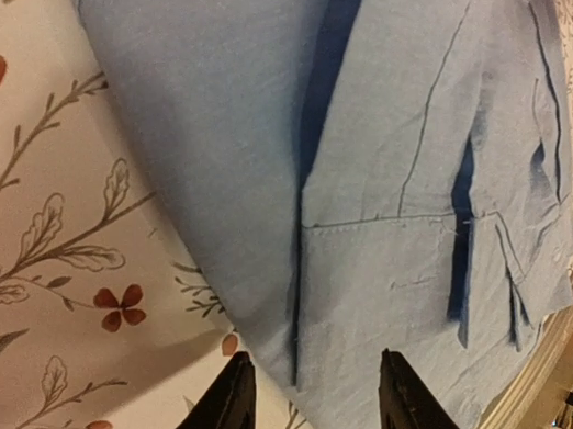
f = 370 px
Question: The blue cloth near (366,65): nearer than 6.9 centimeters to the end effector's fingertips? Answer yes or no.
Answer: No

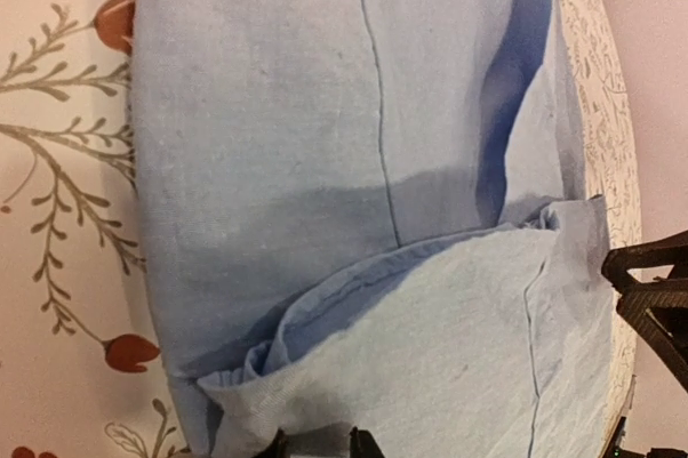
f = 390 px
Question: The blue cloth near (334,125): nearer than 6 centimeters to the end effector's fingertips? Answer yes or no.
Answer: No

